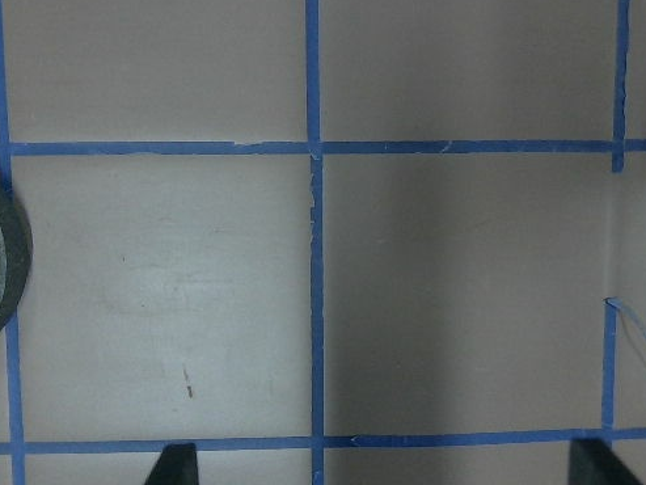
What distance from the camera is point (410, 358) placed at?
19.81 inches

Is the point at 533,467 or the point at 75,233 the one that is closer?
the point at 75,233

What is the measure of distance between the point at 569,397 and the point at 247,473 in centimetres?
27.9

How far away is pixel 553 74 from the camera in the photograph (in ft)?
1.53

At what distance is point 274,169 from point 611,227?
0.27 meters

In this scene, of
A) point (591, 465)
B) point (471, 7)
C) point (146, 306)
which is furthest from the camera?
point (146, 306)

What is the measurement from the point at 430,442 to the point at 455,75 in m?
0.30

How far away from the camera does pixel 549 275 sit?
49.4cm

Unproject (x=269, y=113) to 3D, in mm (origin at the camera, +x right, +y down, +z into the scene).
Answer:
(-41, -98, 467)

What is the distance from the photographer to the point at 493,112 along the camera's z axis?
0.47 metres

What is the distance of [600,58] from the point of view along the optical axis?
0.46m

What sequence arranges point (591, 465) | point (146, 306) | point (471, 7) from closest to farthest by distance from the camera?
point (591, 465), point (471, 7), point (146, 306)

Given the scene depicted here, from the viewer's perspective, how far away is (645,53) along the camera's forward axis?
46.4 cm

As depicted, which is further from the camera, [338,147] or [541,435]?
[541,435]

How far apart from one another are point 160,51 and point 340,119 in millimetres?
143

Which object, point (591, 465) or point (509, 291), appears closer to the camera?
point (591, 465)

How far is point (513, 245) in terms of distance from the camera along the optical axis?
48.9 cm

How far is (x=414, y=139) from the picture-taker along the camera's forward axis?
18.60 inches

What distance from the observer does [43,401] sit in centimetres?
50.2

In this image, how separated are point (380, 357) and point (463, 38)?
25.9 centimetres

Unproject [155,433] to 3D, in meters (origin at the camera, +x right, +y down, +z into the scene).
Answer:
(-0.138, 0.157, 0.509)

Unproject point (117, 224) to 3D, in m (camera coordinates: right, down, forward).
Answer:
(-0.159, -0.014, 0.479)

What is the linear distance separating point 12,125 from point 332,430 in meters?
0.35
